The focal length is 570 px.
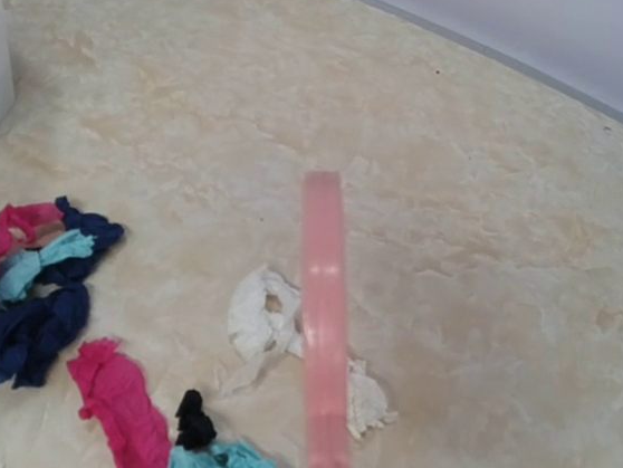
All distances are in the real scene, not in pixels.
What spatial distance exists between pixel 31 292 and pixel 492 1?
0.487 m

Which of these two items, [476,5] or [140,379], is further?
[476,5]

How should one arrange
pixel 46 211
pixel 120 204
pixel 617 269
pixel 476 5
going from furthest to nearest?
1. pixel 476 5
2. pixel 617 269
3. pixel 120 204
4. pixel 46 211

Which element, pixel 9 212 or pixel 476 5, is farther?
pixel 476 5

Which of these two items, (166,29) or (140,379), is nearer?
(140,379)

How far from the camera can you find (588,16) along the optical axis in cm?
49.8

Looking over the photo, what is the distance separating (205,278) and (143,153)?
0.113 meters

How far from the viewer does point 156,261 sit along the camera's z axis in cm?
36.2

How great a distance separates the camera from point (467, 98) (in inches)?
19.62

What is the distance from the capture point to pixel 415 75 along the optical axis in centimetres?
50.3

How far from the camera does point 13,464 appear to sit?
0.920ft

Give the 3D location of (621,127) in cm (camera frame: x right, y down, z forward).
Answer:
(30.8, -10.6, 51.9)

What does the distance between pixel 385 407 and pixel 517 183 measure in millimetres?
225

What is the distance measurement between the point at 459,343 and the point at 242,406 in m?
0.147

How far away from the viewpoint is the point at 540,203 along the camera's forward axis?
445 millimetres

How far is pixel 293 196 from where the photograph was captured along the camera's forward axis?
408 millimetres

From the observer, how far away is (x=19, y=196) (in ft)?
1.219

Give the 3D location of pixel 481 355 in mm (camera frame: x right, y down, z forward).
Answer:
(113, 80, 363)

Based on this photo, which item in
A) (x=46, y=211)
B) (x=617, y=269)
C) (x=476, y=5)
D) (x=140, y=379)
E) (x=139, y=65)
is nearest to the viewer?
(x=140, y=379)

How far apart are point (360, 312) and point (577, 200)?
227 mm

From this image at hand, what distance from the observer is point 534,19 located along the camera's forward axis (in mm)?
527

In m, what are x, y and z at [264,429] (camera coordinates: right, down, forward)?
(-0.027, 0.112, 0.316)

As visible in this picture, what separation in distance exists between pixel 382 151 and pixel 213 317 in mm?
192
